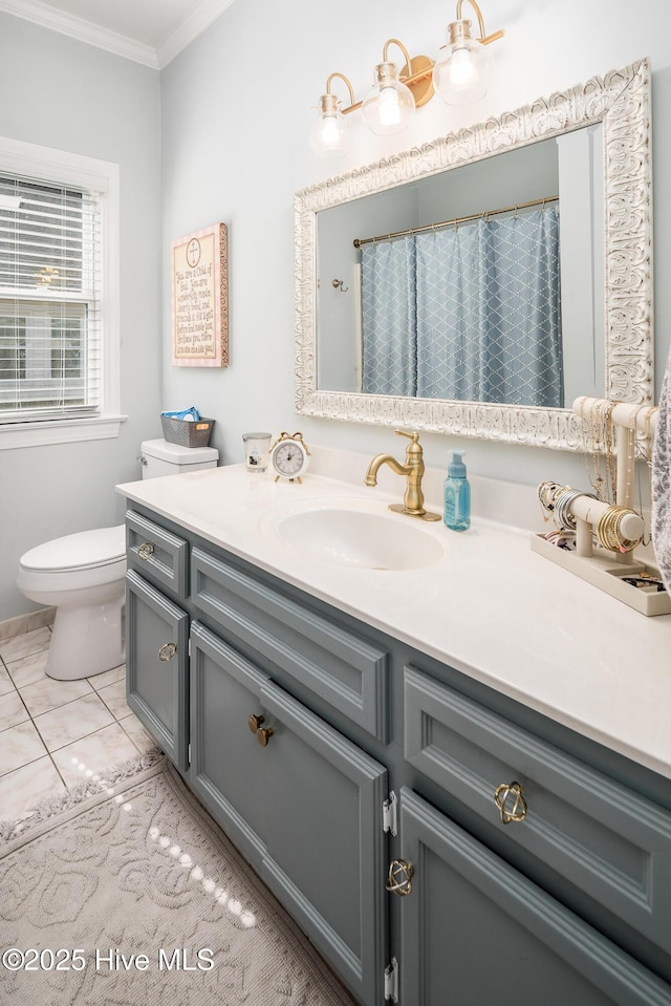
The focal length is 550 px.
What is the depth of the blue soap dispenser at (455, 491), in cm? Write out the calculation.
Edges: (457, 451), (457, 531)
Physical size ~ 19.0 cm
Size in pixels = 531 - 451 = 80 px
Distance = focal length * physical size / size in pixels = 550 * 19.0 / 80 = 130.6 cm
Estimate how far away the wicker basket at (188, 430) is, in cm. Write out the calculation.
Edges: (162, 431), (213, 433)
Physical size ~ 22.6 cm
Size in pixels = sqrt((213 - 162)**2 + (433 - 431)**2) = 51 px
Distance = focal length * physical size / size in pixels = 550 * 22.6 / 51 = 243.7 cm
